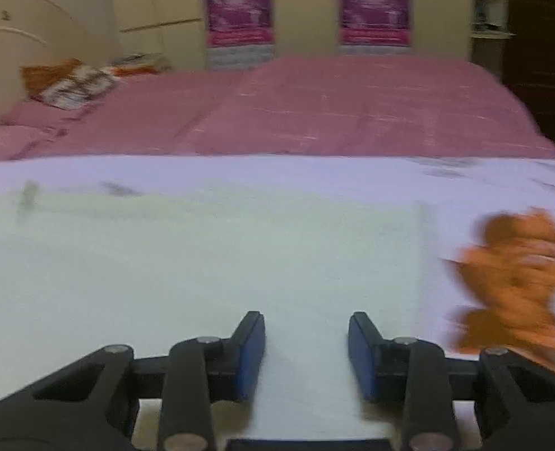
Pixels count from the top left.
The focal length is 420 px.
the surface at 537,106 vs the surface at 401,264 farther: The surface at 537,106.
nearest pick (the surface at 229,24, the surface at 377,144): The surface at 377,144.
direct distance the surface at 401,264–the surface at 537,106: 297.5 cm.
